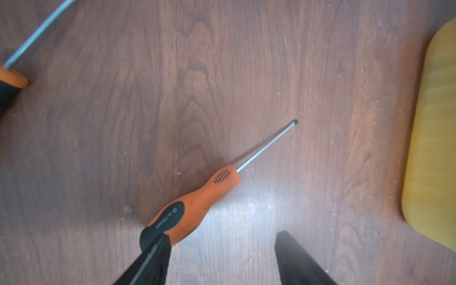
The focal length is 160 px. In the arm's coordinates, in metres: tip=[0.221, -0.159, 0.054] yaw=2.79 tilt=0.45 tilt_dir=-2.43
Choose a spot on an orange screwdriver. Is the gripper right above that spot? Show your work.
Orange screwdriver: at (178, 220)
Going straight down, the gripper lands at: (212, 204)
Gap right in the image ≈ -0.028 m
Gap up in the image ≈ 0.004 m
Image right, in the arm's axes = (cos(yaw), sin(yaw)) = (cos(2.79), sin(2.79)) = (-0.939, 0.344)
Image up, in the arm's axes = (-sin(yaw), cos(yaw)) = (-0.344, -0.939)
Move = gap right · image right + gap up · image up = -0.028 · (-0.939, 0.344) + 0.004 · (-0.344, -0.939) = (0.025, -0.013) m
Goal = tip + move = (0.221, -0.159) + (0.025, -0.013) = (0.246, -0.172) m
Distance to move = √(0.025² + (-0.013)²) = 0.028 m
Lined up (within 0.02 m)? 0.028 ≥ 0.02, so no
